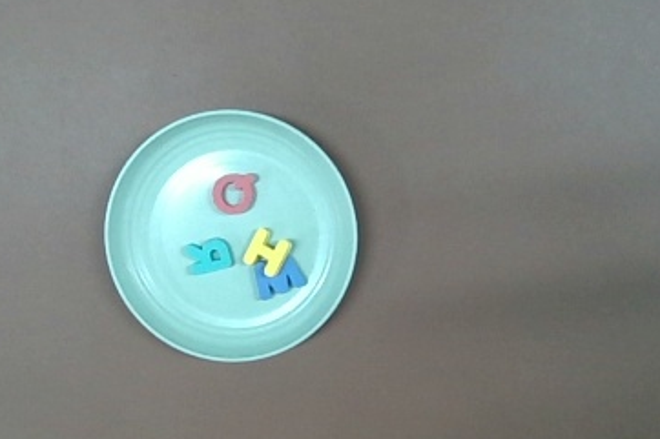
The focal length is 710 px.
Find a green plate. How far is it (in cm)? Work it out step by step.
Location: (181, 214)
Edges: (106, 236), (356, 236)
Size in pixels = 356 − 106 = 250 px
Actual size ≈ 19.7 cm
Distance = focal length × actual size ÷ size in pixels = 710 × 19.7 ÷ 250 = 55.9 cm
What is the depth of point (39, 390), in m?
0.616
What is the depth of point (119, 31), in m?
0.552
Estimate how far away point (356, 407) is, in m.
0.604
